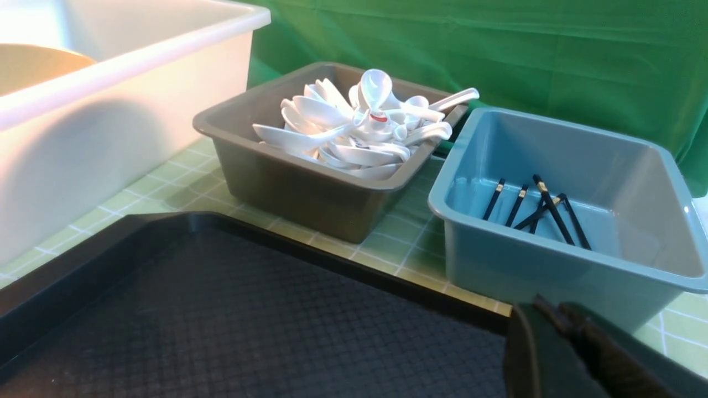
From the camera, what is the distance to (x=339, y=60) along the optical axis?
653mm

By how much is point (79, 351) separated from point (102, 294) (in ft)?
0.19

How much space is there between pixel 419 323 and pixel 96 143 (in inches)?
12.67

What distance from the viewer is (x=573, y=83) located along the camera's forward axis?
0.54 meters

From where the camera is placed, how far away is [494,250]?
402 millimetres

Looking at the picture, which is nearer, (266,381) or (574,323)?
(574,323)

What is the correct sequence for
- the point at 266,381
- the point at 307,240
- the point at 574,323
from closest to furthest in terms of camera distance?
the point at 574,323 → the point at 266,381 → the point at 307,240

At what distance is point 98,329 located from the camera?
0.37 metres

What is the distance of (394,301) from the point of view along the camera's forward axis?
16.56 inches

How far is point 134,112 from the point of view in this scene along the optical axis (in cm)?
48.1

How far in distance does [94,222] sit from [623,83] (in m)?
0.54

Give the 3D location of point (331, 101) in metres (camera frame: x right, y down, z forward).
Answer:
(-0.035, -0.117, 0.548)

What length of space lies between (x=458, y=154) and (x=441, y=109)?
0.342ft

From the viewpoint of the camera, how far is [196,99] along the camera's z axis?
1.869 feet

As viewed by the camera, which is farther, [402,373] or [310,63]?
[310,63]

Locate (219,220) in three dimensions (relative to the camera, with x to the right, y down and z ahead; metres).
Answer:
(-0.136, 0.011, 0.474)

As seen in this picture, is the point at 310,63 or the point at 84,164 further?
the point at 310,63

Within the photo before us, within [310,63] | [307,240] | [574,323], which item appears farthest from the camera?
[310,63]

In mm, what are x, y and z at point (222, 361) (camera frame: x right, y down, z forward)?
(-98, 107, 351)

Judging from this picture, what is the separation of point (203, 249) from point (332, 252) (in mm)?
117

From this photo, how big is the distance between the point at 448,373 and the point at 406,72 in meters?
0.39

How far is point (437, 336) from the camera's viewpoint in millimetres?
389

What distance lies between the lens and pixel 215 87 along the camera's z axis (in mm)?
599
